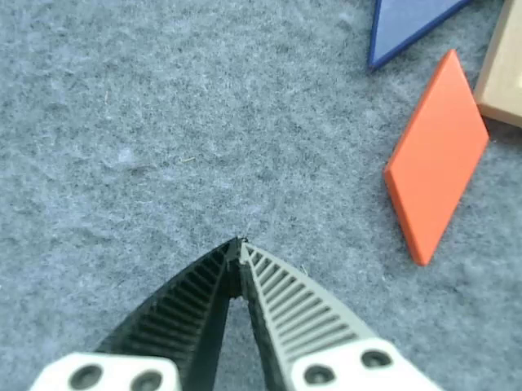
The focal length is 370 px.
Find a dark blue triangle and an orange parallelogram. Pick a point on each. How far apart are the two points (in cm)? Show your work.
Dark blue triangle: at (408, 19), depth ≈ 12.8 cm
Orange parallelogram: at (438, 159), depth ≈ 12.4 cm
Offset across the image ≈ 4.9 cm
Depth offset = 12.8 - 12.4 = 0.4 cm
Straight-line distance = √(offset across the image² + depth offset²) = √(4.9² + 0.4²) = 4.9 cm
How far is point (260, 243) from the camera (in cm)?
13.4
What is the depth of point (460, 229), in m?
0.130
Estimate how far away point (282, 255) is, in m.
0.133
